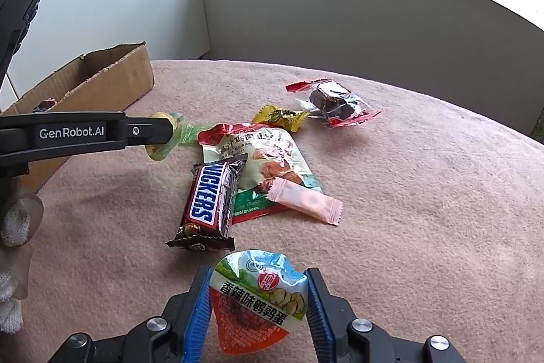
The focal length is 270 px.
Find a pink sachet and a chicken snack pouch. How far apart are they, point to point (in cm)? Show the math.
Pink sachet: at (306, 199), depth ≈ 17.2 cm
Chicken snack pouch: at (272, 159), depth ≈ 19.3 cm
Offset in the image plane ≈ 3.6 cm
Depth offset = 19.3 - 17.2 = 2.1 cm
Straight-line distance = sqrt(offset in the image plane^2 + depth offset^2) = sqrt(3.6^2 + 2.1^2) = 4.2 cm
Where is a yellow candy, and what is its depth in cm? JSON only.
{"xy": [281, 116], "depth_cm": 23.2}
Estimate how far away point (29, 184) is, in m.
0.195
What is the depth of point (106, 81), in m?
0.241
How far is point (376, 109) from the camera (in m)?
0.253
